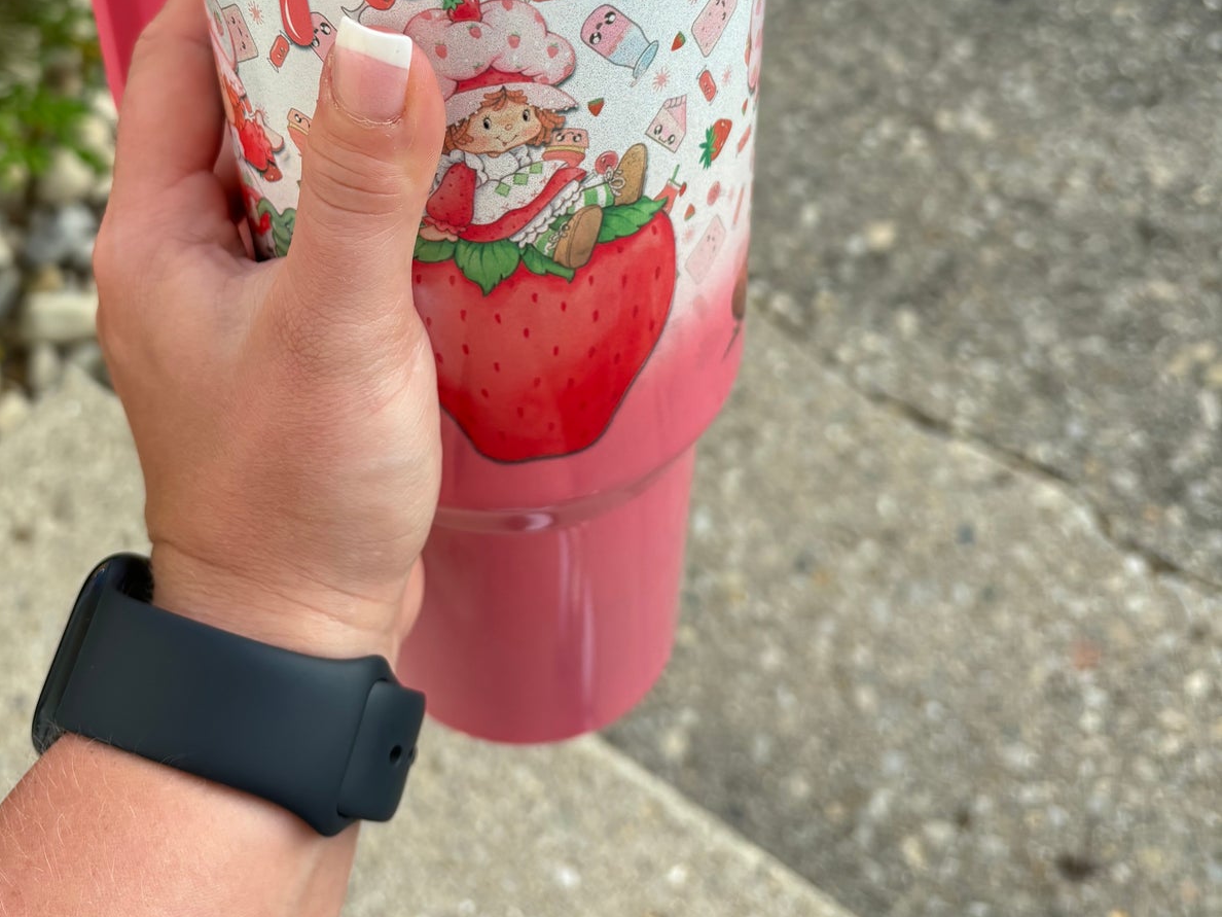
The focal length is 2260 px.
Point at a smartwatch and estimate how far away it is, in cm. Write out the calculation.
Location: (229, 706)
Endpoints: (60, 646), (408, 770)
Size in pixels = sqrt((408 - 60)^2 + (770 - 646)^2) = 369 px
Physical size: about 6.5 cm
Depth = focal length * physical size / size in pixels = 2260 * 6.5 / 369 = 39.8 cm
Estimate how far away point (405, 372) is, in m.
0.394
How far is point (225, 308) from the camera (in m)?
0.408
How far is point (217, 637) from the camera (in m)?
0.393
